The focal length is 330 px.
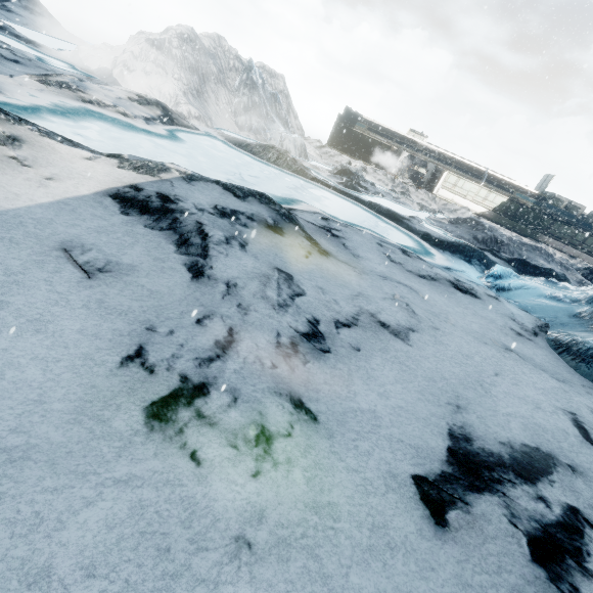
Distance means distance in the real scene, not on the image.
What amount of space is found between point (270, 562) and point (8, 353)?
113 inches

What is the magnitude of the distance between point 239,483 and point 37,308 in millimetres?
2870

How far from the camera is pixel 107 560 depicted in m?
1.96

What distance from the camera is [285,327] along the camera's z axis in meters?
4.67

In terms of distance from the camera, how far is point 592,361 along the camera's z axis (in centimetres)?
822

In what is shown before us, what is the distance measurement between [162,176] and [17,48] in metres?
21.5

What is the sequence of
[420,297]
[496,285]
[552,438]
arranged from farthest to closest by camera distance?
[496,285]
[420,297]
[552,438]

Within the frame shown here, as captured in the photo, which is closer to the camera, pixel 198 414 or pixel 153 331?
pixel 198 414

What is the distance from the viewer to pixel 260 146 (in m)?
19.4

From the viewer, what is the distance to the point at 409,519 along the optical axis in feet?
9.63

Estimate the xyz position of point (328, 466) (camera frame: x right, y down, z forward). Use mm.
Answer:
(309, 1638, 3135)

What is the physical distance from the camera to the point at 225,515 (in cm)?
240

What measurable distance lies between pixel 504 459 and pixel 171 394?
13.4 feet

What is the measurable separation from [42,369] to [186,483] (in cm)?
172

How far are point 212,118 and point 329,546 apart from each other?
27231mm

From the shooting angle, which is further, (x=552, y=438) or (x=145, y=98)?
(x=145, y=98)

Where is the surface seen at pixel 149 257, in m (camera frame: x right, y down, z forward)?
(-2.24, -0.60, 4.99)

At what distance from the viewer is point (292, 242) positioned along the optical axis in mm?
7656

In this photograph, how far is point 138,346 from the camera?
3550 mm

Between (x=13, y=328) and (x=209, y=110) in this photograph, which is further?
(x=209, y=110)

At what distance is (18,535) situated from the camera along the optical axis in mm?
1929

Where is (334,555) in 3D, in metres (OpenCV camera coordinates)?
(0.29, 1.96, 2.45)

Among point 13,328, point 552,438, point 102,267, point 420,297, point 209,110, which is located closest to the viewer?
point 13,328
